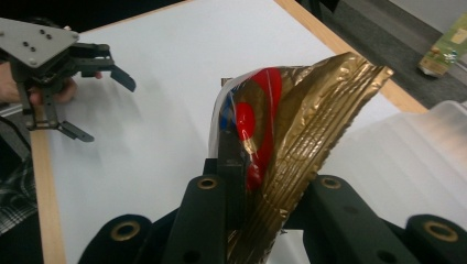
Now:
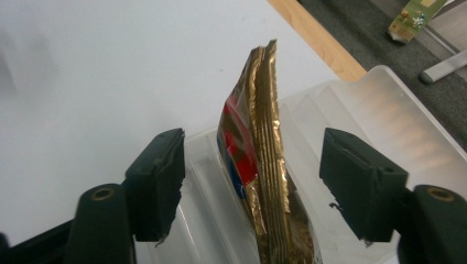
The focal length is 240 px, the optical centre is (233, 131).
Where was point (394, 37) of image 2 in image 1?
[426, 72]
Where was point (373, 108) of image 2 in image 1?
[442, 135]
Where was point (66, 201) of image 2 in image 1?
hidden
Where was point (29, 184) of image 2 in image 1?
[159, 191]
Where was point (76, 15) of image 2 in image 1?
[179, 62]
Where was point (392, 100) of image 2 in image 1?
[460, 128]
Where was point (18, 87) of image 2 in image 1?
[143, 117]
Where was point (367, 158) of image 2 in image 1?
on the gripper
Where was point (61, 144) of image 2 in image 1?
[179, 161]
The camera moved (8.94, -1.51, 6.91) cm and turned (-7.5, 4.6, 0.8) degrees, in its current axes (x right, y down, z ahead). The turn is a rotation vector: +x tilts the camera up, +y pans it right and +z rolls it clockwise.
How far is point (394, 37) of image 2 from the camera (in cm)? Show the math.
In image 1: (426, 72)
Lens distortion: small
With the camera's turn undone = (426, 72) rotated by (7.5, -4.6, -0.8) degrees = (402, 39)
Parallax in x = 402 − 394 = 8 px, too small to triangulate
Depth by eye ≈ 119.2 cm
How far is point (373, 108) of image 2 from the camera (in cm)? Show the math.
In image 1: (442, 135)
Lens distortion: small
With the camera's turn undone = (442, 135) rotated by (7.5, -4.6, -0.8) degrees = (411, 102)
Parallax in x = 411 − 373 = 38 px
Pixels from centre = 411 − 233 = 178 px
Depth = (focal length × move right − pixels from centre × move ahead) / parallax = (240 × 8.94 − 178 × 6.91) / 38 = (2145.6 − 1229.98) / 38 = 915.62 / 38 = 24.1 cm
